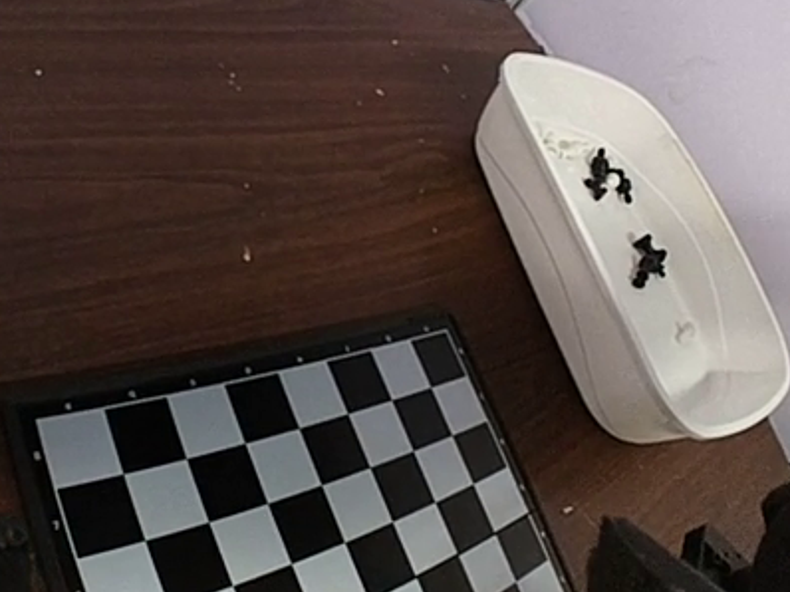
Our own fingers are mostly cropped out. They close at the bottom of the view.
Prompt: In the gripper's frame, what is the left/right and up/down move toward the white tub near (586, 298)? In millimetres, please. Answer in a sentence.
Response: To line the gripper up with the white tub near (586, 298) in its own frame, it should move 190mm to the right and 142mm down.

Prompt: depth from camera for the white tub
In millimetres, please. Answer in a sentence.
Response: The depth of the white tub is 432mm.

